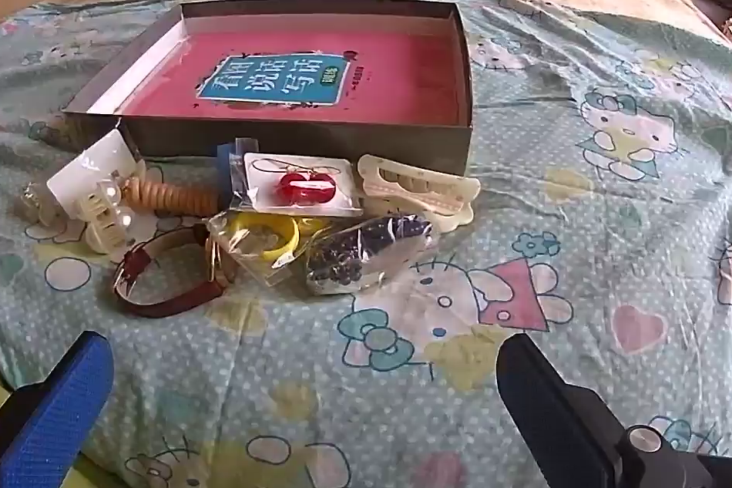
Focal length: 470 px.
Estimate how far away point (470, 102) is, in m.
0.29
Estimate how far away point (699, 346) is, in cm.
18.6
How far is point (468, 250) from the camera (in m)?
0.26
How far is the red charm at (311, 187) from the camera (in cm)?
26.6
